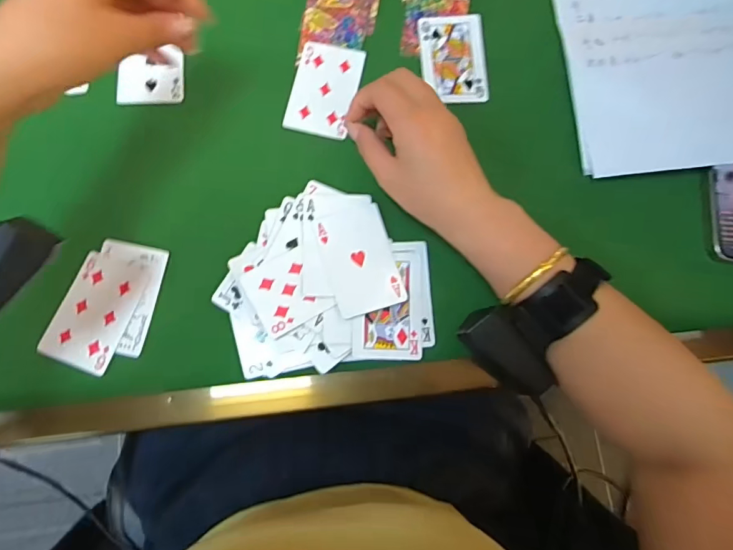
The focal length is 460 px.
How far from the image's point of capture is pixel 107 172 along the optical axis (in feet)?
1.27

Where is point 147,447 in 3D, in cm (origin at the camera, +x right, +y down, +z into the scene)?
(-24.0, 18.8, 50.2)

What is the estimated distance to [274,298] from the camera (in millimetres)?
360

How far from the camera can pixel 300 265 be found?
36.6cm

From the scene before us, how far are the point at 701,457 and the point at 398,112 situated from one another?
0.30m

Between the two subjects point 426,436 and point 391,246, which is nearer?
point 391,246

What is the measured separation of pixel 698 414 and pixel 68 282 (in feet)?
1.54

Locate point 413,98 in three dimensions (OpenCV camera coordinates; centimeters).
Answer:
(3.4, -13.0, 33.0)

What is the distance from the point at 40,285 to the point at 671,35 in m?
0.60

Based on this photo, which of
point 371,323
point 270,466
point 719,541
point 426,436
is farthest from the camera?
point 426,436

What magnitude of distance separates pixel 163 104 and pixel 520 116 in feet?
1.08

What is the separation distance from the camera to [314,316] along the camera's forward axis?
36.2cm

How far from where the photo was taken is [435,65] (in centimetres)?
41.1

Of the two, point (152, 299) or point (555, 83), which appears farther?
point (555, 83)

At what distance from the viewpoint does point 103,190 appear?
0.39 m

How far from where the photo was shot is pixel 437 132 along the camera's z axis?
12.86 inches

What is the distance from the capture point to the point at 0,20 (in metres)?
0.23

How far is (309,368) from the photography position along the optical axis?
1.186 ft

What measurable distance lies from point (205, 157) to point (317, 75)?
0.13m

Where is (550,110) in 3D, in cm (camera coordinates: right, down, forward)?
(16.6, -15.0, 41.0)

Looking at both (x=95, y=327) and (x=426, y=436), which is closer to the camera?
(x=95, y=327)

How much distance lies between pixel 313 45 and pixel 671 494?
1.436 feet

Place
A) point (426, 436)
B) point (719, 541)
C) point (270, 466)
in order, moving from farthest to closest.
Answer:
point (426, 436)
point (270, 466)
point (719, 541)
